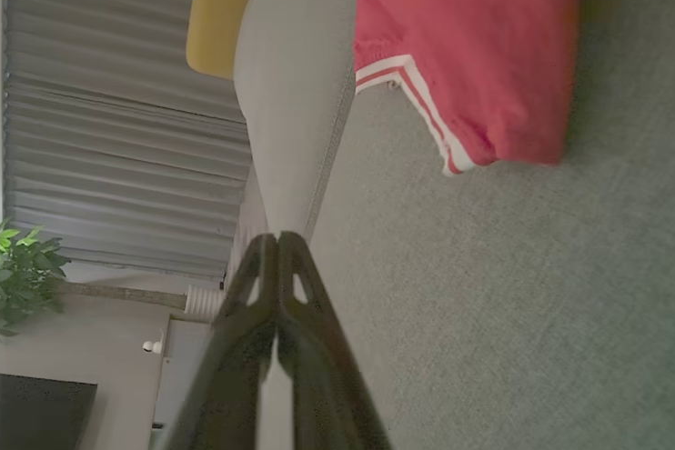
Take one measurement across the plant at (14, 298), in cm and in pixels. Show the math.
Real size ≈ 73.4 cm
Opposite edges: (10, 335), (23, 236)
Apparent size = √((23 - 10)² + (335 - 236)²) = 100 px
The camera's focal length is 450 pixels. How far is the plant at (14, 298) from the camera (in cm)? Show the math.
Distance from the camera = focal length × real size / apparent size = 450 × 73.4 / 100 = 330.3 cm
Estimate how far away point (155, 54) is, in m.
3.466
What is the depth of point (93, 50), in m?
3.419
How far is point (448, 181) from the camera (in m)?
0.213
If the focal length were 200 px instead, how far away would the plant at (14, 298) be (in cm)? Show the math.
Distance from the camera = focal length × real size / apparent size = 200 × 73.4 / 100 = 146.8 cm
